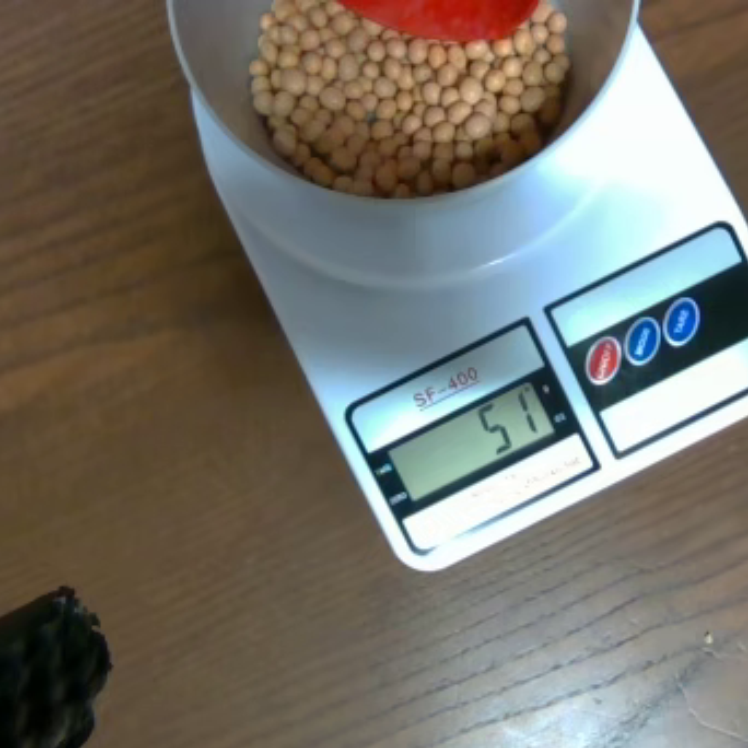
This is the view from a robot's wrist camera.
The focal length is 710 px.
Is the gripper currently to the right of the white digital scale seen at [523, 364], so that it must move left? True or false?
False.
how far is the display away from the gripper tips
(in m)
About 0.142 m.
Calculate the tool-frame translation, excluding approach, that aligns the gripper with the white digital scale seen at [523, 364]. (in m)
Right 0.028 m and down 0.021 m.
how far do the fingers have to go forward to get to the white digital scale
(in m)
About 0.142 m.
